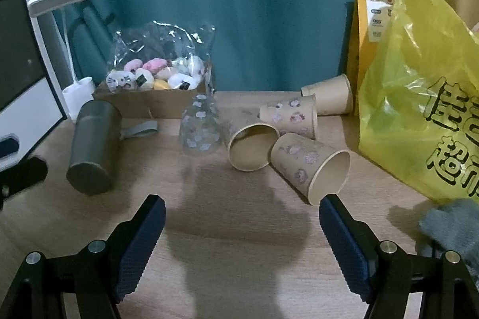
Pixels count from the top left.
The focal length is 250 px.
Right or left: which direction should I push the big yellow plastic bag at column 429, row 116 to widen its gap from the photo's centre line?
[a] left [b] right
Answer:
b
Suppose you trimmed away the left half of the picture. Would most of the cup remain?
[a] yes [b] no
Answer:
a
